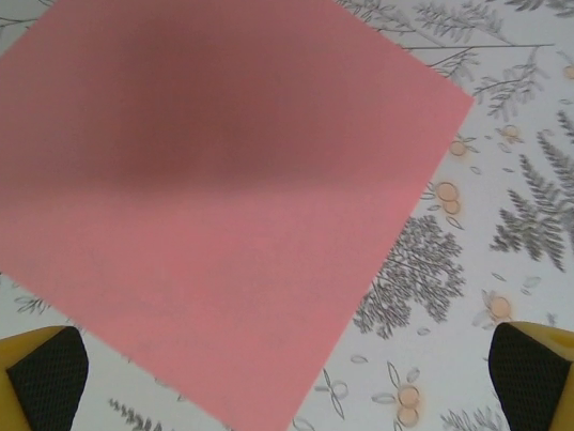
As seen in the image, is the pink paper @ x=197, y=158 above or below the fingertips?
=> above
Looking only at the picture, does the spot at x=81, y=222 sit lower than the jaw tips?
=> no
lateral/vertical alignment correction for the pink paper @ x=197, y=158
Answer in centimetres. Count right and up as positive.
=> (-3.9, 0.2)
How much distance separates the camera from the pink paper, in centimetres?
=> 19.0
